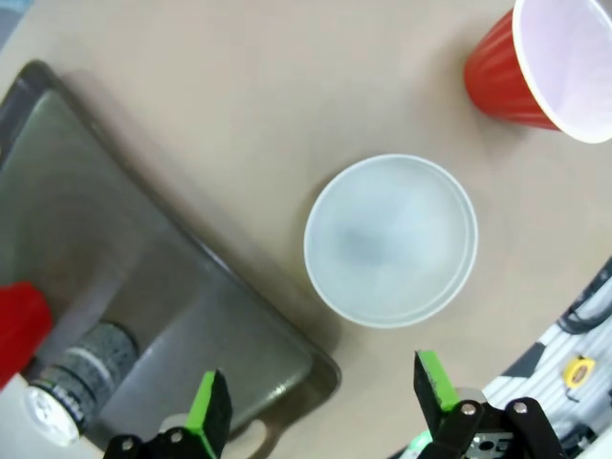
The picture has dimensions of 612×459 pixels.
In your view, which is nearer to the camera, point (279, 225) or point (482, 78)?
point (482, 78)

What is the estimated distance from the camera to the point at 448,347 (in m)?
0.297

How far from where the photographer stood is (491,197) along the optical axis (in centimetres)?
26.5

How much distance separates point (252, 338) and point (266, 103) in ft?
0.593

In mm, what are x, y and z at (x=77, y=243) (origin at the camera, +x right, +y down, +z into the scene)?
(-178, 5, 242)

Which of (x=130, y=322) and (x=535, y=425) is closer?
(x=535, y=425)

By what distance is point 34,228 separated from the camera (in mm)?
239

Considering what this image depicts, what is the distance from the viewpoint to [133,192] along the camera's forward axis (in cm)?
24.0

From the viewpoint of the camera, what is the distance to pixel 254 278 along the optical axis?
10.38 inches

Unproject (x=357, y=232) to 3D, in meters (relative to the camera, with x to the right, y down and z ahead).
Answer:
(0.045, -0.003, 0.262)

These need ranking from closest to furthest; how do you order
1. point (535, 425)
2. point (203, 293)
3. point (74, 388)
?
point (535, 425)
point (74, 388)
point (203, 293)

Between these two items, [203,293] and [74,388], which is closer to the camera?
[74,388]

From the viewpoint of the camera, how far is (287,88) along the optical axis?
0.762 ft

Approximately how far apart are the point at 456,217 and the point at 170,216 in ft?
0.712

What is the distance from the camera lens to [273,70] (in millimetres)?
228

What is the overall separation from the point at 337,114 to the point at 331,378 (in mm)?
210

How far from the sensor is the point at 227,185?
24.6cm

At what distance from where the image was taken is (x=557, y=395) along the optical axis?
1.624 ft

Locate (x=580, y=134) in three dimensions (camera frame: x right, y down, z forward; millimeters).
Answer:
(153, -56, 138)

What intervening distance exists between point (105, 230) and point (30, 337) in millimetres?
133

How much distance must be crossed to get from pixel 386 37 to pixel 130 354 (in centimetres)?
33.1

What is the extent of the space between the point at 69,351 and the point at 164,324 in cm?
8.3

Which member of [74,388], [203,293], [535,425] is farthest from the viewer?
[203,293]
